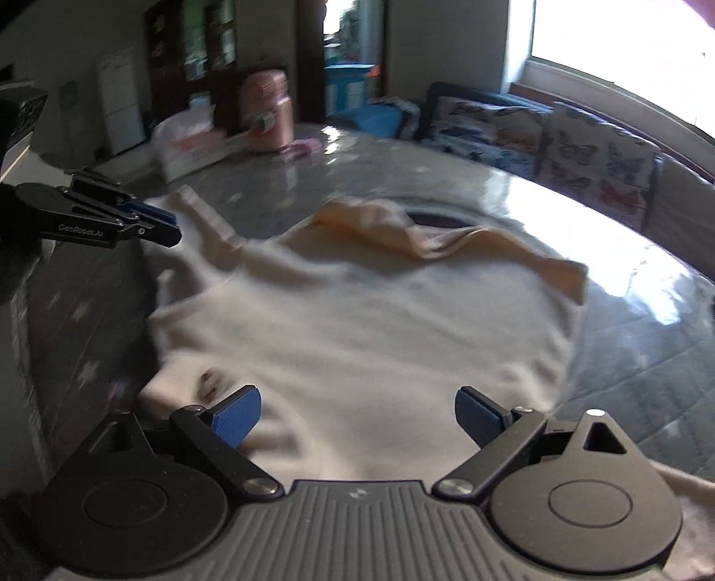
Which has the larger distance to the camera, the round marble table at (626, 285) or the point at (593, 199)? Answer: The point at (593, 199)
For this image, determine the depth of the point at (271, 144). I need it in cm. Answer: 53.2 centimetres
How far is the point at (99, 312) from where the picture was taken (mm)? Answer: 245 millimetres
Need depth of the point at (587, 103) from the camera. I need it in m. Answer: 1.605 metres
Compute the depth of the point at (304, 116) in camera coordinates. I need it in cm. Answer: 255.6 centimetres
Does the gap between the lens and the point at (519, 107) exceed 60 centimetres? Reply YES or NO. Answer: YES
